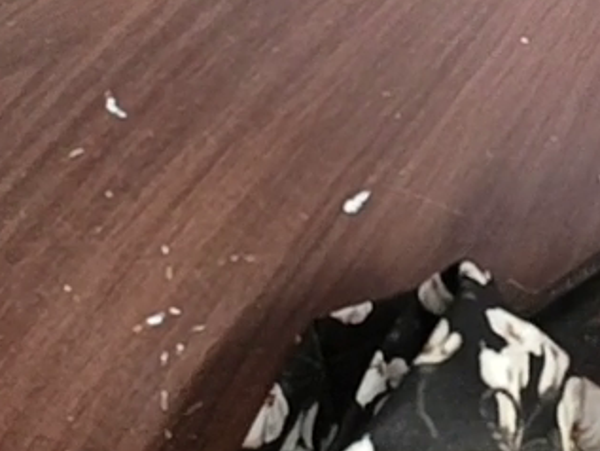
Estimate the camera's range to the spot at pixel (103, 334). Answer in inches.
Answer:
Around 5.4 in.
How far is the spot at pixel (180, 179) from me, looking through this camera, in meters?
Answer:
0.157 m or so.
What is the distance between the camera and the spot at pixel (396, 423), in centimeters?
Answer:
Around 9.0 cm.
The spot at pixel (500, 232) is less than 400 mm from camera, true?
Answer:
yes
